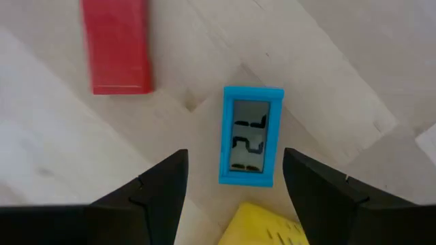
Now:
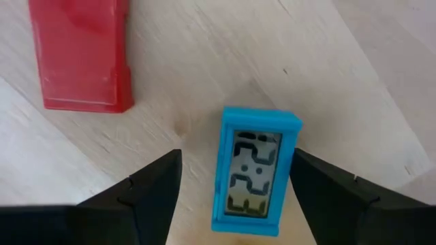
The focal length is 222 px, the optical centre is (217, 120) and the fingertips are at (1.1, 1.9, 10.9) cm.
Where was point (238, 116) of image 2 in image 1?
[235, 89]
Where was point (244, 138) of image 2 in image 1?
[241, 107]
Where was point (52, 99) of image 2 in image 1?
[99, 86]
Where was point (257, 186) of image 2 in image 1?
[253, 146]
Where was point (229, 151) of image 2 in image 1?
[230, 118]
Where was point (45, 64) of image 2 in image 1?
[95, 59]
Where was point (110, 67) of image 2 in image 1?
[137, 59]
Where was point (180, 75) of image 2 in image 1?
[188, 63]
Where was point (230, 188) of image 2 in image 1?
[233, 148]
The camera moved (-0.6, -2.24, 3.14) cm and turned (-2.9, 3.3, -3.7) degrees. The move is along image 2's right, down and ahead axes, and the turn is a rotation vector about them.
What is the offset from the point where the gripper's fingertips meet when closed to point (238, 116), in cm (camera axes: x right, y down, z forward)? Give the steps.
In image 1: (235, 89)
Lens distortion: small
Corrected for the turn = (235, 89) rotated by (2.9, -3.3, 3.7) degrees = (225, 78)
Disparity in y = 78 - 116 = -38 px
Pixels from centre = 78 - 120 = -42 px
Depth = (focal length × move down - pixels from centre × move ahead) / disparity = (222 × (-2.24) - (-42) × 3.14) / (-38) = (-497.28 - (-131.88)) / (-38) = -365.4 / (-38) = 9.6 cm
Right of the camera = (x - centre x) × depth / focal length = (238 - 217) × 9.6 / 222 = 0.9 cm
Down from the camera = (y - centre y) × depth / focal length = (116 - 120) × 9.6 / 222 = -0.2 cm
Offset = (right, down, depth) - fingertips = (0.9, -0.2, 9.6) - (1.1, 1.9, 10.9) = (-0.2, -2.1, -1.3) cm
Between the fingers? no
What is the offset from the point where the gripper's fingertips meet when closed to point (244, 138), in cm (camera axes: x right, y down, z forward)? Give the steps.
In image 1: (241, 107)
Lens distortion: small
Corrected for the turn = (241, 107) rotated by (2.9, -3.3, 3.7) degrees = (229, 97)
Disparity in y = 97 - 138 = -41 px
Pixels from centre = 97 - 120 = -23 px
Depth = (focal length × move down - pixels from centre × move ahead) / disparity = (222 × (-2.24) - (-23) × 3.14) / (-41) = (-497.28 - (-72.22)) / (-41) = -425.06 / (-41) = 10.4 cm
Right of the camera = (x - centre x) × depth / focal length = (244 - 217) × 10.4 / 222 = 1.3 cm
Down from the camera = (y - centre y) × depth / focal length = (138 - 120) × 10.4 / 222 = 0.8 cm
Offset = (right, down, depth) - fingertips = (1.3, 0.8, 10.4) - (1.1, 1.9, 10.9) = (0.2, -1.1, -0.5) cm
Between the fingers? maybe
